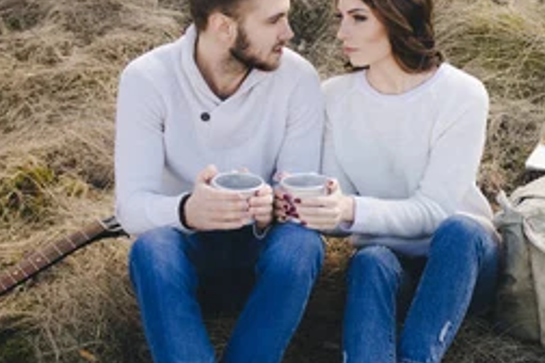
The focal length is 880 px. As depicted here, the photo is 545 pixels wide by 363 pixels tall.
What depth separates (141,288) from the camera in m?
2.47

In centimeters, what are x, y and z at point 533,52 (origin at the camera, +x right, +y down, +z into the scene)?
(125, -61, 421)

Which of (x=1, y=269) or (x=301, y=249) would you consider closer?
(x=301, y=249)

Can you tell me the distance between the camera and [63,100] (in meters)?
4.31

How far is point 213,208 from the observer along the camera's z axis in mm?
2431

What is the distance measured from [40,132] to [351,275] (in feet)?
6.74

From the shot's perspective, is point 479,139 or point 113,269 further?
point 113,269

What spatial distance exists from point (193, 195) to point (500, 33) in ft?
7.82

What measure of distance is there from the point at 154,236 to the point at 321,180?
0.51 metres

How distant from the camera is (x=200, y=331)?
2.41m

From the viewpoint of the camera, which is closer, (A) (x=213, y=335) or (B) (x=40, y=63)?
(A) (x=213, y=335)

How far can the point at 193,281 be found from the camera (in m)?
2.55

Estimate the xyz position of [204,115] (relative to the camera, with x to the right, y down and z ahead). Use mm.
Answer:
(-215, -207, 2803)

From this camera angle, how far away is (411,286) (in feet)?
9.10

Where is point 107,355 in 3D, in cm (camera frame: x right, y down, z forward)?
(-55, 58, 293)

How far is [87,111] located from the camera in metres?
4.20

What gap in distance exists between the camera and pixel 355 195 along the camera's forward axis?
2.84 metres

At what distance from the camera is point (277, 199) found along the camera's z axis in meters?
2.54

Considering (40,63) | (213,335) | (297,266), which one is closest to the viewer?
(297,266)

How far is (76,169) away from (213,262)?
1.36 metres

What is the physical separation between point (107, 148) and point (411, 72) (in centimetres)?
170

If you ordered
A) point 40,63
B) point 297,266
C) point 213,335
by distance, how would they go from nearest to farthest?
point 297,266 < point 213,335 < point 40,63

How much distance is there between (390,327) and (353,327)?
0.11 m
